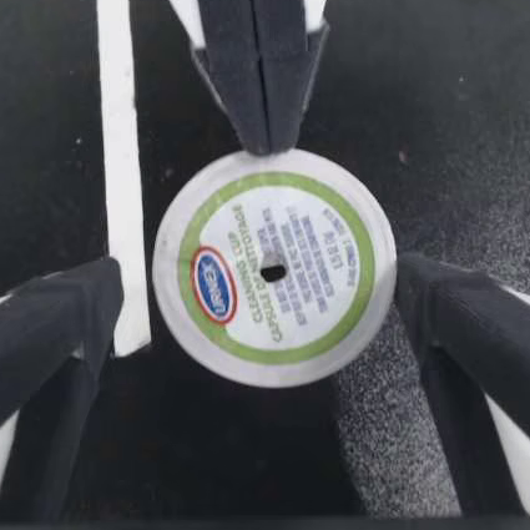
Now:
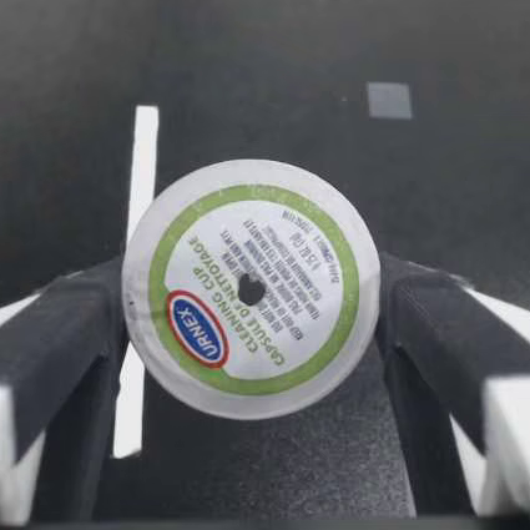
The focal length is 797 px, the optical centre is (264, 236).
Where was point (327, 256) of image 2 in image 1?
moved
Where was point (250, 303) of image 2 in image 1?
moved
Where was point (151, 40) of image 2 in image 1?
out of view
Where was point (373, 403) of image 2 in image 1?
[468, 242]
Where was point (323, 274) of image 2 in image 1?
moved
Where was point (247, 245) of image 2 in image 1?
moved
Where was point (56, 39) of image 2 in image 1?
out of view
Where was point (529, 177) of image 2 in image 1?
out of view
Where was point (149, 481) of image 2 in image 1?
[165, 383]
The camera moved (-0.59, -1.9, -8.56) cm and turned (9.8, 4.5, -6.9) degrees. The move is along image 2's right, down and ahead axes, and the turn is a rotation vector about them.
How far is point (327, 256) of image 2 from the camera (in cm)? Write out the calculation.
Match in image 1: it moved, so can't triangulate
Depth by eye ≈ 11.7 cm
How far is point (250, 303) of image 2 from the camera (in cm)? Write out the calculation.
Match in image 1: it moved, so can't triangulate
Depth by eye ≈ 11.6 cm
